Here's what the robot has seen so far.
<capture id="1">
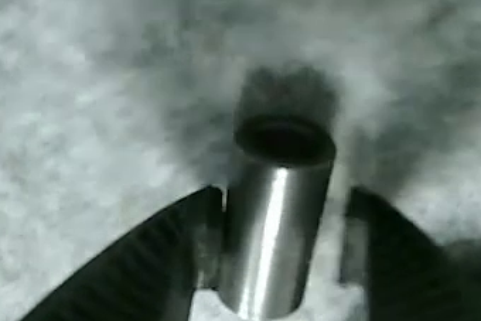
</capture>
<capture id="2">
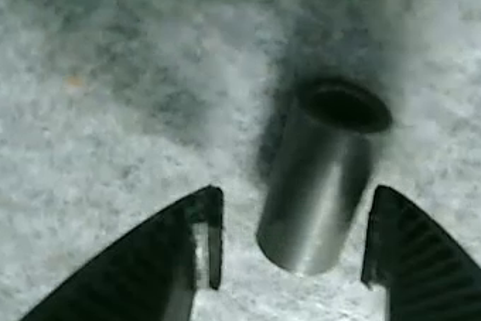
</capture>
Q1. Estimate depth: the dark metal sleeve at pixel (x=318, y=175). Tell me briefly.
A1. 10.5 centimetres.

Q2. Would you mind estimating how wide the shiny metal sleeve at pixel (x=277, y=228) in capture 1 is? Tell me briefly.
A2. Just about 1.6 centimetres.

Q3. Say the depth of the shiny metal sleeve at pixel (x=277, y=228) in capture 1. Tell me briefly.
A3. It's about 10.3 centimetres away.

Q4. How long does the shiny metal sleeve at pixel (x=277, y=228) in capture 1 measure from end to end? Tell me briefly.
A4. It's about 3.6 centimetres long.

